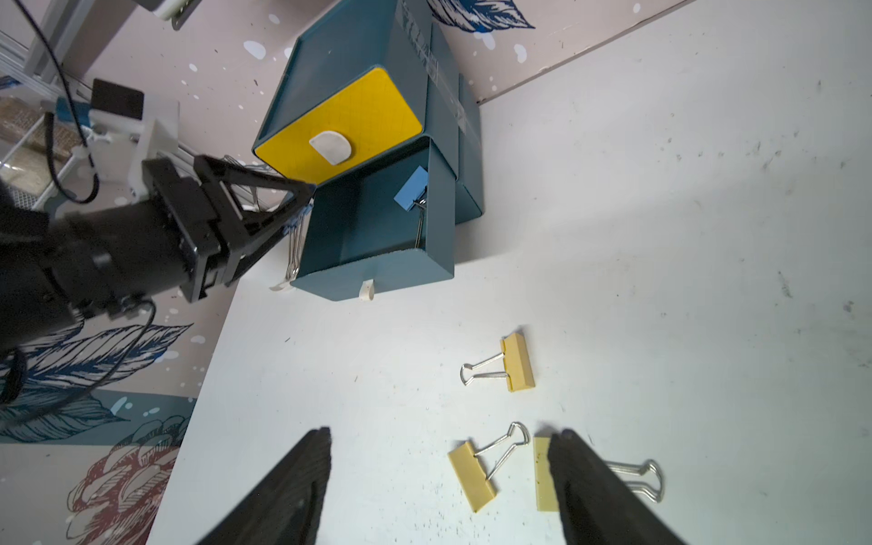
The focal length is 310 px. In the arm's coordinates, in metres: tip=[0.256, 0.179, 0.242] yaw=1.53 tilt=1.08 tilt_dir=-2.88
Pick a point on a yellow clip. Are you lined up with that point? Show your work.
Yellow clip: pixel (516, 360)
Going straight down, the gripper lands at: (569, 458)
Error right in the image ~ -0.033 m
Error up in the image ~ 0.083 m
Image right, in the arm's axes = (cos(yaw), sin(yaw)) = (cos(1.53), sin(1.53)) = (0.041, 0.999)
Image up, in the arm's axes = (-sin(yaw), cos(yaw)) = (-0.999, 0.041)
Move = error right * image right + error up * image up = -0.033 * (0.041, 0.999) + 0.083 * (-0.999, 0.041) = (-0.084, -0.030) m
Goal = tip + move = (0.256, 0.179) + (-0.084, -0.030) = (0.172, 0.149) m
Length of the move = sqrt((-0.084)**2 + (-0.030)**2) = 0.089 m
Lined up (within 0.02 m)? 0.089 >= 0.02, so no
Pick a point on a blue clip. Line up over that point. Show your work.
Blue clip: pixel (413, 188)
Going straight down, the gripper lands at: (569, 458)
Error right in the image ~ -0.112 m
Error up in the image ~ 0.270 m
Image right, in the arm's axes = (cos(yaw), sin(yaw)) = (cos(1.53), sin(1.53)) = (0.041, 0.999)
Image up, in the arm's axes = (-sin(yaw), cos(yaw)) = (-0.999, 0.041)
Move = error right * image right + error up * image up = -0.112 * (0.041, 0.999) + 0.270 * (-0.999, 0.041) = (-0.274, -0.101) m
Goal = tip + move = (0.256, 0.179) + (-0.274, -0.101) = (-0.018, 0.078) m
Length of the move = sqrt((-0.274)**2 + (-0.101)**2) = 0.292 m
Lined up before moving (within 0.02 m)? 0.292 >= 0.02, so no
